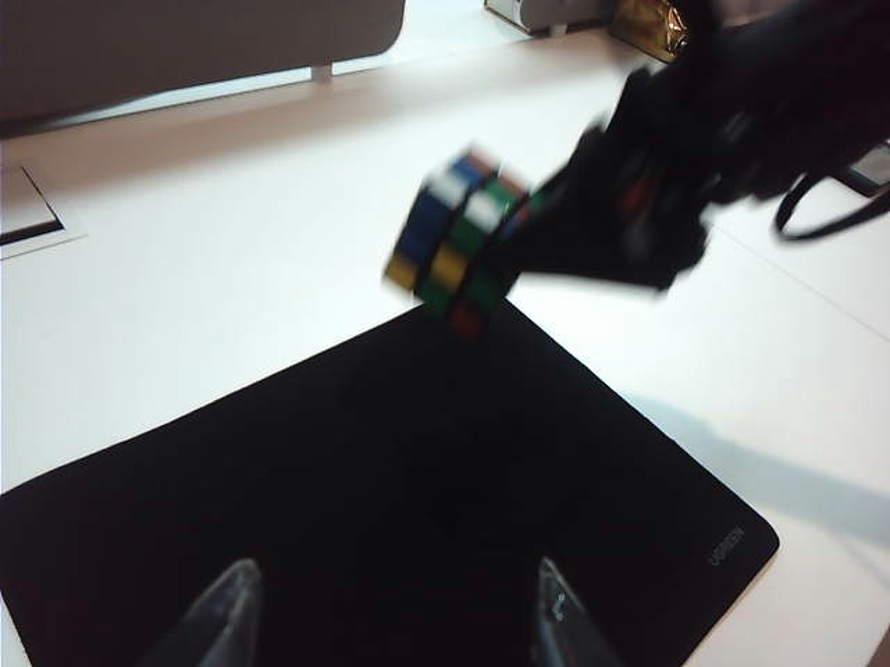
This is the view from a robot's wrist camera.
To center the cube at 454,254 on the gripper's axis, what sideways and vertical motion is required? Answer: 0.6 centimeters right / 2.7 centimeters down.
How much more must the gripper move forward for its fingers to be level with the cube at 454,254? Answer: Approximately 20.2 centimeters.
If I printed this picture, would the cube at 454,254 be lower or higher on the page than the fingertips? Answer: Higher.
